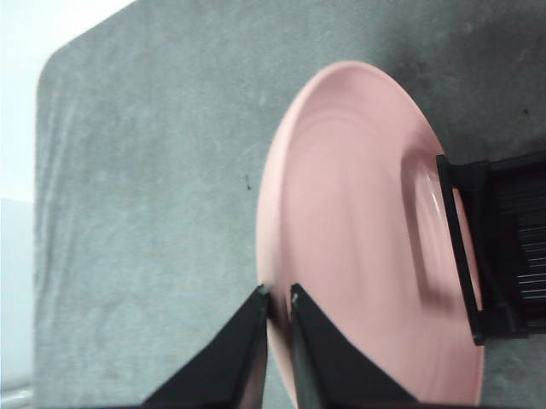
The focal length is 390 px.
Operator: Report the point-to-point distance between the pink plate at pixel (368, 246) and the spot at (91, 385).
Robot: roughly 0.395 m
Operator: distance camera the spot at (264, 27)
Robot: roughly 0.405 m
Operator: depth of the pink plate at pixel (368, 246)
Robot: roughly 0.226 m
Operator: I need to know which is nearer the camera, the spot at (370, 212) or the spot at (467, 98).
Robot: the spot at (370, 212)
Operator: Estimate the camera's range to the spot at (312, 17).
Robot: roughly 0.377 m
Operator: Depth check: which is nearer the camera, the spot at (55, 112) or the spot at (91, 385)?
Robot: the spot at (91, 385)
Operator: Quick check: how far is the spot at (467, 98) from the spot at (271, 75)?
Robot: roughly 0.184 m
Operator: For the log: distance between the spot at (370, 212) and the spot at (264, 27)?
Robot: roughly 0.265 m
